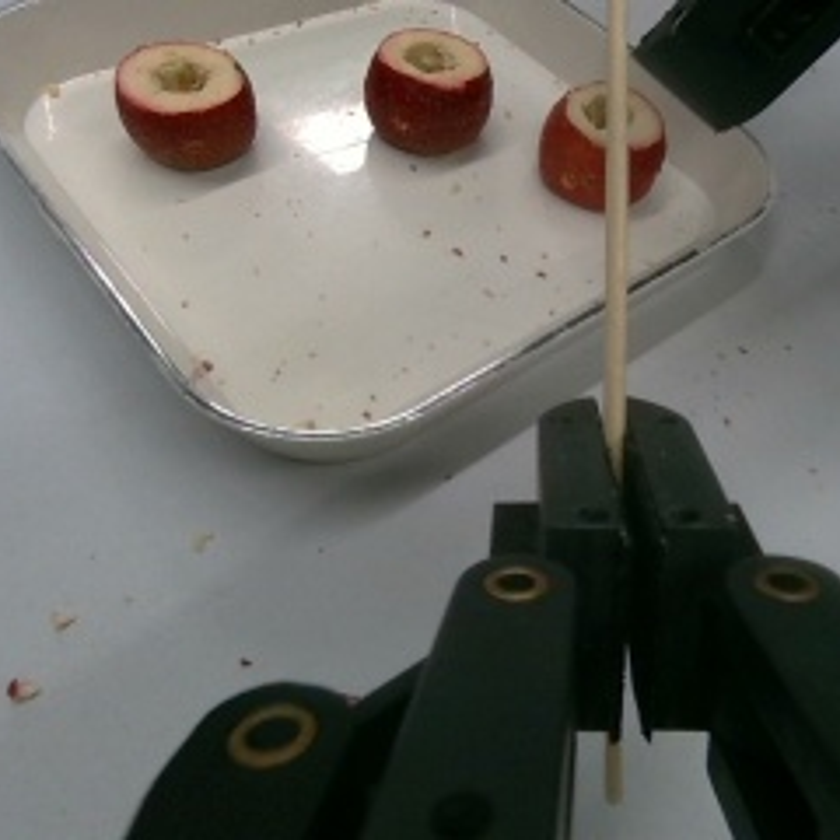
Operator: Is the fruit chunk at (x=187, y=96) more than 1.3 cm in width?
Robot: Yes.
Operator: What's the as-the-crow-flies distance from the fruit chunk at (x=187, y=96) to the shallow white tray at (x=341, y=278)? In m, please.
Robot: 0.052 m.
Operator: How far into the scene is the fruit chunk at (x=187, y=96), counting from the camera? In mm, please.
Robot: 164 mm.
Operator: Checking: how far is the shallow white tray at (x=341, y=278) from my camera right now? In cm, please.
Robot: 16.4 cm.
